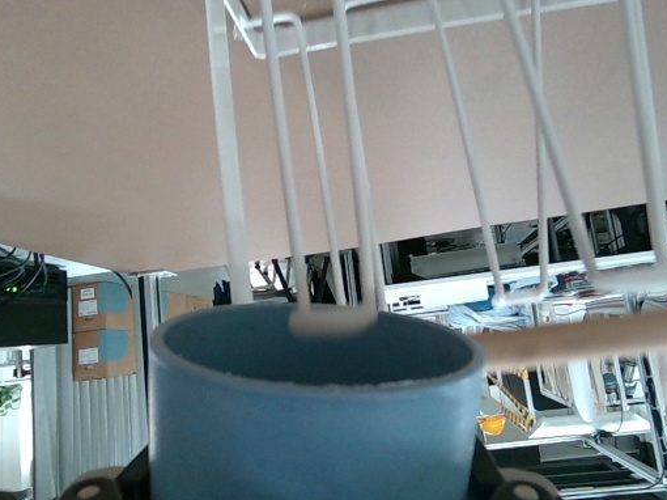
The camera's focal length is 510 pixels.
Operator: For this image, is the camera closer to pixel column 199, row 229 or not, when compared with pixel column 268, row 25?
Robot: No.
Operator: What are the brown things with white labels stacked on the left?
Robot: They are cardboard boxes.
Operator: what depth is the brown worktop located at column 75, row 109 at
Robot: 12.7 in.
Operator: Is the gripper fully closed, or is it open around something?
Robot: It looks partly open, with its dark fingers on either side of the blue cup.
Operator: Is it the case that the cup located at column 315, row 449 is closer to the camera than the point located at column 636, row 334?
Robot: Yes.
Operator: The cup located at column 315, row 449 from the brown worktop located at column 75, row 109, distance?
Robot: 12.4 in.
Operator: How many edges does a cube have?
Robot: A cube has 12 edges.
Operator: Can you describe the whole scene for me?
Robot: A blue cup is held close to the camera, with a white wire rack in front of it and a plain beige-brown surface filling much of the view. The background is a cluttered workshop or lab with cardboard boxes, metal frames and shelves. The view appears to be tilted or upside down in places, and some of it is blurry.
